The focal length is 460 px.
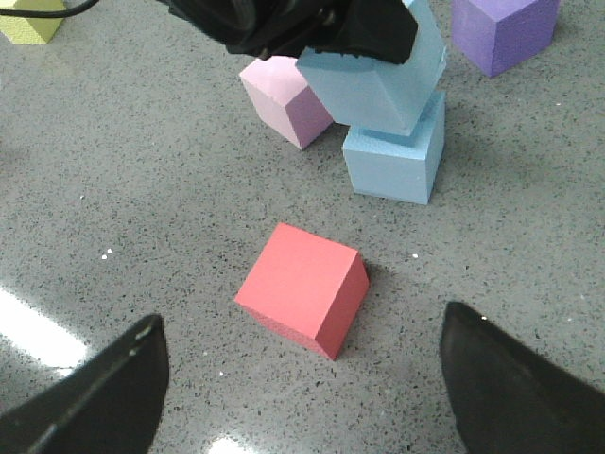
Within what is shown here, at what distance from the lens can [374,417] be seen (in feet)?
0.984

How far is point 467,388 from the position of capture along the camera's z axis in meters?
0.099

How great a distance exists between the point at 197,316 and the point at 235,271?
0.045m

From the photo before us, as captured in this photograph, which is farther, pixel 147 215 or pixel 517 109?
pixel 147 215

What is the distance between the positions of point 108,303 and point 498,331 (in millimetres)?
363

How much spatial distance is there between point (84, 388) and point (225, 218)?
0.327m

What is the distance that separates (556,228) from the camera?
32.9 centimetres

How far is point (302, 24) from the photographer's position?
0.699ft

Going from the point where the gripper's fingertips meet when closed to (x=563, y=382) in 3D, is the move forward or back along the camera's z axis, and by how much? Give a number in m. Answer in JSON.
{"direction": "back", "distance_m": 0.039}

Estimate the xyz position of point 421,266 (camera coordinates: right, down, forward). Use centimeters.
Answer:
(8.9, 3.7, 34.0)

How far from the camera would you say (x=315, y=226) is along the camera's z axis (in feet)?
1.243

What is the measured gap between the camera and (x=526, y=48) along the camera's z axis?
1.291 feet

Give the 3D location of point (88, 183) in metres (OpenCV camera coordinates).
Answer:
(-0.211, -0.032, 0.469)

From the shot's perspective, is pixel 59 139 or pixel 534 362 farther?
pixel 59 139

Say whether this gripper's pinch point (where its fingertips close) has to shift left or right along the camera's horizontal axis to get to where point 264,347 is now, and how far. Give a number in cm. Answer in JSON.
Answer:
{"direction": "left", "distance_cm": 2.9}

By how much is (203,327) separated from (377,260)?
143 millimetres

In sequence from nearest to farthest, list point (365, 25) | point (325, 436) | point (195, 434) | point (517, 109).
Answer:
1. point (365, 25)
2. point (325, 436)
3. point (195, 434)
4. point (517, 109)

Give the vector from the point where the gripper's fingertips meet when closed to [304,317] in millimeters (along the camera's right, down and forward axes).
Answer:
(0, 29, 164)

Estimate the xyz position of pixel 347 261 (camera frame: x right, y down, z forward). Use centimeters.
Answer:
(3.0, 2.8, 29.1)

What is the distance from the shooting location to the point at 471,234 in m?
0.343

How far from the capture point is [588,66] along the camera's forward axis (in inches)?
15.22

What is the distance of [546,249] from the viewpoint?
1.062 feet

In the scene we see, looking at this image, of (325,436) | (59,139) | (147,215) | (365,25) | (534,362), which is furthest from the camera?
(59,139)

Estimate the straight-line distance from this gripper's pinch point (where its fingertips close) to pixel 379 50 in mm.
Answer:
169

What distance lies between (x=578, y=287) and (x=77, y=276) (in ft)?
1.292

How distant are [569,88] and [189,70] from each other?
1.213 feet

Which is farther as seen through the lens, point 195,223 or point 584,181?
point 195,223
